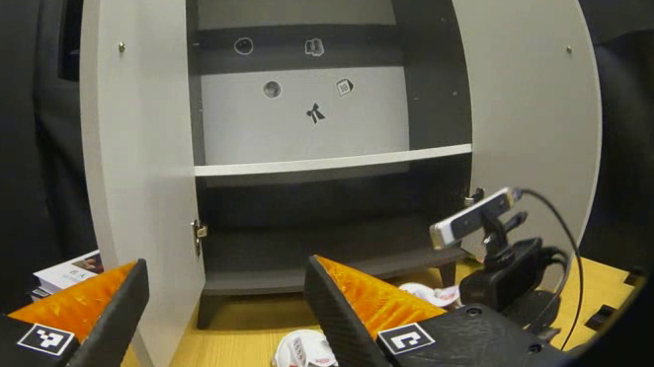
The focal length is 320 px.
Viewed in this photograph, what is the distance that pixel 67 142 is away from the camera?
0.65 meters

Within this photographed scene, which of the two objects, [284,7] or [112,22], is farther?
[284,7]

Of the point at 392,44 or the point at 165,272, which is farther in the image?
the point at 392,44

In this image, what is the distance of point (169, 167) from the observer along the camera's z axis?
31.3cm

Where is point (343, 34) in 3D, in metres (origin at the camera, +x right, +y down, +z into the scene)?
(0.058, -0.400, 0.686)

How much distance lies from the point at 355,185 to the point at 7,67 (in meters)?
0.98

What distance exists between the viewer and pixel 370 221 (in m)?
0.73

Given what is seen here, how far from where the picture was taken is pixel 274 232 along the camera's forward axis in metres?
0.67

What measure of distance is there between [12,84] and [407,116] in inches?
41.95

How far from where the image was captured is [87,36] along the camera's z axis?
0.457 ft

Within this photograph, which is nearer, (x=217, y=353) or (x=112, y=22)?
(x=112, y=22)

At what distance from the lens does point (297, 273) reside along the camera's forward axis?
496 millimetres

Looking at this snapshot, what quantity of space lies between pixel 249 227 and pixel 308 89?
1.261 ft

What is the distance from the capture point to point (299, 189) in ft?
2.35

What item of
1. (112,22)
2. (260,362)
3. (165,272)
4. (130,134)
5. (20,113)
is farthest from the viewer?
(20,113)

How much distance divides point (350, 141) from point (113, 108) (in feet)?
2.03

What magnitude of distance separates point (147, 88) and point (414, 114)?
0.61 m

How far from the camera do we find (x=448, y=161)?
60.0cm

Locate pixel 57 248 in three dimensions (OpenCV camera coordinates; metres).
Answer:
(-0.782, 0.280, 0.692)

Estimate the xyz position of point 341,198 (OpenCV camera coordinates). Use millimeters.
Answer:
(35, 41, 748)

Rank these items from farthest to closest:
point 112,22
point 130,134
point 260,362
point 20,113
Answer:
point 20,113
point 260,362
point 130,134
point 112,22

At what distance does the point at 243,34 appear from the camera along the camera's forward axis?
0.63 meters

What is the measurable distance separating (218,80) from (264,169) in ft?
1.20
